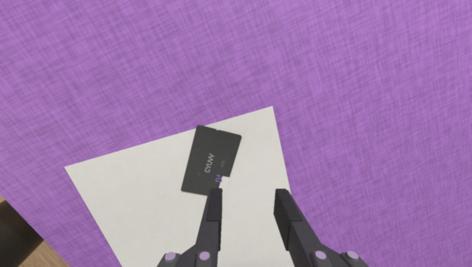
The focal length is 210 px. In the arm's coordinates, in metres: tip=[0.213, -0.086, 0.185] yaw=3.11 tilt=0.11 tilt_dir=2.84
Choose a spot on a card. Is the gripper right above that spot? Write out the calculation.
Card: at (210, 160)
Spot straight below the gripper: (232, 155)
Error right in the picture ≈ -0.026 m
Error up in the picture ≈ -0.006 m
Picture right, in the arm's axes = (cos(yaw), sin(yaw)) = (cos(3.11), sin(3.11)) = (-1.000, 0.032)
Picture up, in the arm's axes = (-sin(yaw), cos(yaw)) = (-0.032, -1.000)
Move = error right · picture right + error up · picture up = -0.026 · (-1.000, 0.032) + (-0.006) · (-0.032, -1.000) = (0.026, 0.005) m
Target = tip + move = (0.213, -0.086) + (0.026, 0.005) = (0.239, -0.081) m
Length of the move = √(0.026² + 0.005²) = 0.026 m
Lined up (within 0.02 m)? 0.026 ≥ 0.02, so no
